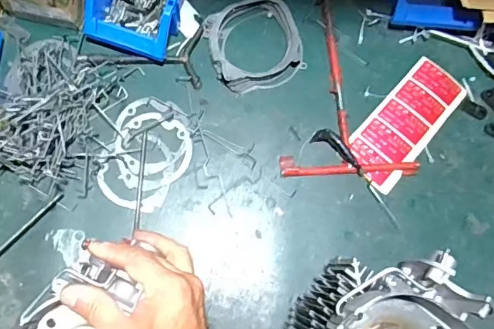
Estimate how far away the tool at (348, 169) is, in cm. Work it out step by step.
Edge pixels: (279, 166), (419, 166)
Physical size across the line of sight ≈ 18.1 cm
Size in the image = 419 - 279 = 140 px
Focal length ≈ 480 px
Depth = focal length · physical size / size in the image = 480 · 18.1 / 140 = 62.1 cm
